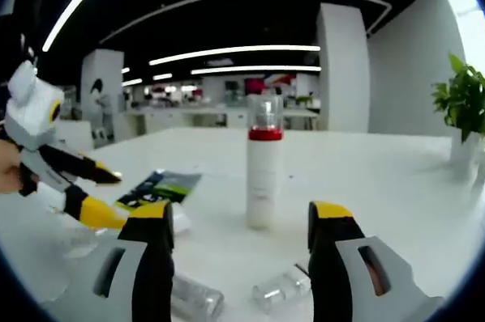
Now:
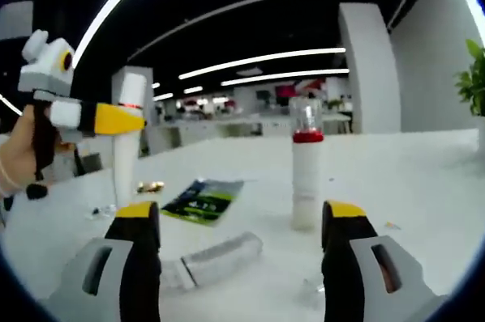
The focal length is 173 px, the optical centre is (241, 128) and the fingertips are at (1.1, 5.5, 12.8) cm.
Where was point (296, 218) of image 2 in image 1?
[250, 218]
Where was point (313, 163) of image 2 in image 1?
[268, 161]
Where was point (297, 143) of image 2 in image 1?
[253, 141]
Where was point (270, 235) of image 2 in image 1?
[224, 234]
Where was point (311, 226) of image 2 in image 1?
[264, 227]
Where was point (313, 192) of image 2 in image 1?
[266, 192]
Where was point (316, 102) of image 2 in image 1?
[277, 100]
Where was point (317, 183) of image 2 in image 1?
[271, 182]
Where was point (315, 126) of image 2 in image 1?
[274, 124]
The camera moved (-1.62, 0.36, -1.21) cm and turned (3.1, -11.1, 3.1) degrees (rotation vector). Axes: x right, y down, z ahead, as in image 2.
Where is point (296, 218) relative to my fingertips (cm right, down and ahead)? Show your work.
Match in image 1: (250, 218)
Lens distortion: too large to triangulate
Depth ≈ 19.1 cm
Right of the camera ≈ 7.0 cm
Down from the camera ≈ 11.5 cm
From the fingertips = (right, down, depth) − fingertips = (7.0, 11.5, 19.1) − (1.1, 5.5, 12.8) = (5.9, 6.0, 6.3) cm
Between the fingers? no
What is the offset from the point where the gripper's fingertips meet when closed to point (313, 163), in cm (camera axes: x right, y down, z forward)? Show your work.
Match in image 1: (268, 161)
Lens distortion: small
With the camera's turn undone = (268, 161) rotated by (-3.1, 11.1, -3.1) degrees = (307, 170)
Parallax in y = 170 − 163 = 7 px, too small to triangulate
Depth ≈ 17.8 cm
Right of the camera ≈ 8.0 cm
Down from the camera ≈ 3.8 cm
From the fingertips = (right, down, depth) − fingertips = (8.0, 3.8, 17.8) − (1.1, 5.5, 12.8) = (6.9, -1.7, 5.0) cm
Between the fingers? no
